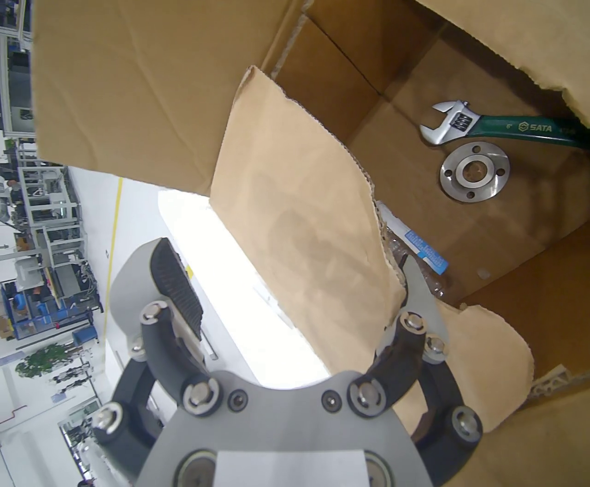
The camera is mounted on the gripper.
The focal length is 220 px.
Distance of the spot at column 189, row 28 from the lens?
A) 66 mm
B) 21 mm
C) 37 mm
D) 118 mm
D) 118 mm
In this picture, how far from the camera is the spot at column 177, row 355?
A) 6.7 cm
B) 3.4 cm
A) 6.7 cm
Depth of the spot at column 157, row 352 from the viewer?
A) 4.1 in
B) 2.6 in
B) 2.6 in
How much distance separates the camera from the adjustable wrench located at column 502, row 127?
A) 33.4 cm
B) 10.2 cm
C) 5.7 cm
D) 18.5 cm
D) 18.5 cm
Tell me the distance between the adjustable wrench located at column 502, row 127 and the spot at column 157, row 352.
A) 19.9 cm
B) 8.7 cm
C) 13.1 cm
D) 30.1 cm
D) 30.1 cm
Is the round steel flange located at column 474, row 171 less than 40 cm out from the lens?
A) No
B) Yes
B) Yes
